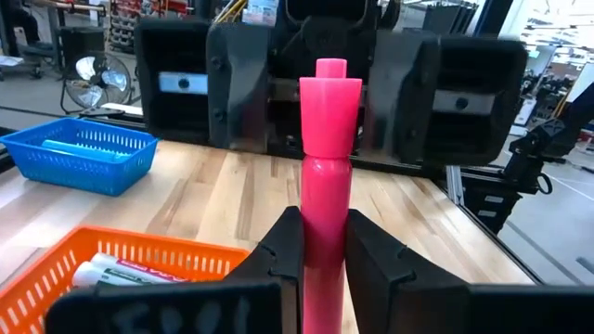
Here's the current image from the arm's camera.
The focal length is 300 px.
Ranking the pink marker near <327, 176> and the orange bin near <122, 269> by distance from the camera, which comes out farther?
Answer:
the orange bin
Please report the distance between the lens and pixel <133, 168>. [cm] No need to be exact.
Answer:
approx. 41 cm
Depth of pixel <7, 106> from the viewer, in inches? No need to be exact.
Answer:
approx. 96 in
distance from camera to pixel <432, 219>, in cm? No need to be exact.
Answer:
approx. 51 cm
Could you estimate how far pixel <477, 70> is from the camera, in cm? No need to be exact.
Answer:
approx. 14 cm
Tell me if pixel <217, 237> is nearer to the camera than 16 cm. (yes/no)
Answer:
no
